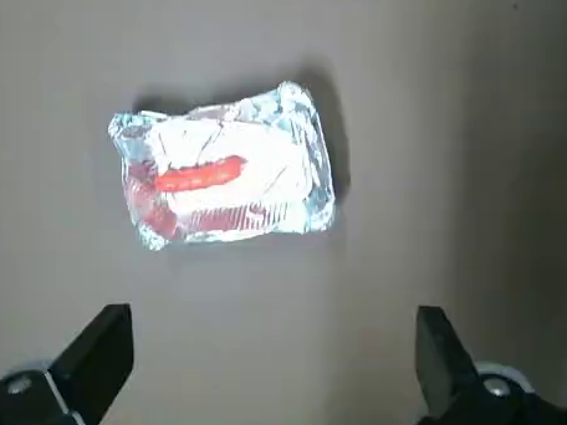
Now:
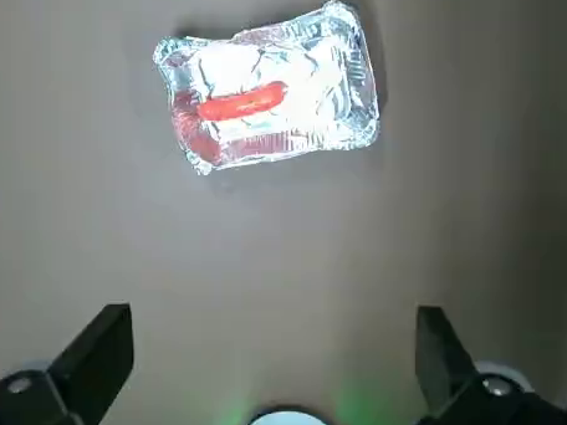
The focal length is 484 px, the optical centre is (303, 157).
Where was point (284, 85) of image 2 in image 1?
[243, 159]
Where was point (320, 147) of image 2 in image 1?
[275, 228]
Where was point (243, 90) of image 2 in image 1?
[199, 163]
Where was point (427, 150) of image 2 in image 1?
[391, 233]
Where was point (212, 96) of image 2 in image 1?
[170, 167]
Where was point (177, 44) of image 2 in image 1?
[132, 118]
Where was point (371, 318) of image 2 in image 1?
[331, 402]
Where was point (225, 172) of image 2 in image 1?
[180, 248]
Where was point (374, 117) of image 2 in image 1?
[331, 200]
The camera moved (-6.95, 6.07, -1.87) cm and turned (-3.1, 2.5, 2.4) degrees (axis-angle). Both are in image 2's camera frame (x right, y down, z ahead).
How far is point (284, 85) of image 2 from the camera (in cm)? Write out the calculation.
In image 1: (243, 159)
Lens distortion: small
Corrected for the turn = (243, 159) rotated by (3.1, -2.5, -2.4) degrees = (221, 136)
Parallax in x = 221 - 284 = -63 px
Pixels from centre = 221 - 303 = -82 px
Depth = (focal length * move right - pixels from centre * move ahead) / parallax = (484 * (-6.95) - (-82) * (-1.87)) / (-63) = (-3363.8 - 153.34) / (-63) = -3517.14 / (-63) = 55.8 cm
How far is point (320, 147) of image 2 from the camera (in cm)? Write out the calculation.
In image 1: (275, 228)
Lens distortion: small
Corrected for the turn = (275, 228) rotated by (3.1, -2.5, -2.4) degrees = (256, 203)
Parallax in x = 256 - 320 = -64 px
Pixels from centre = 256 - 303 = -47 px
Depth = (focal length * move right - pixels from centre * move ahead) / parallax = (484 * (-6.95) - (-47) * (-1.87)) / (-64) = (-3363.8 - 87.89) / (-64) = -3451.69 / (-64) = 53.9 cm
